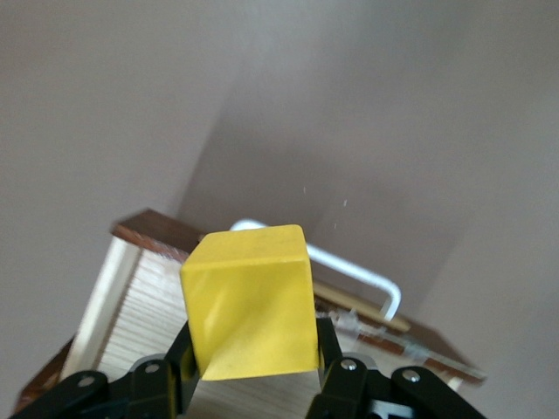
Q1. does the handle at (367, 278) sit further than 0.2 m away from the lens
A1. Yep

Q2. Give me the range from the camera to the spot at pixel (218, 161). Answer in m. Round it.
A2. About 0.41 m

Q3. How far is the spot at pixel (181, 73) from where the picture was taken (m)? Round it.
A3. About 0.39 m

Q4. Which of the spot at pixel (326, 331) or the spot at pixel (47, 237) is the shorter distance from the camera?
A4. The spot at pixel (326, 331)

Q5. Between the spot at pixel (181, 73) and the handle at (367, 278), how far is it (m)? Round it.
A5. About 0.30 m

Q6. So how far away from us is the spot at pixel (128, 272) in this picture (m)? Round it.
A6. About 0.30 m

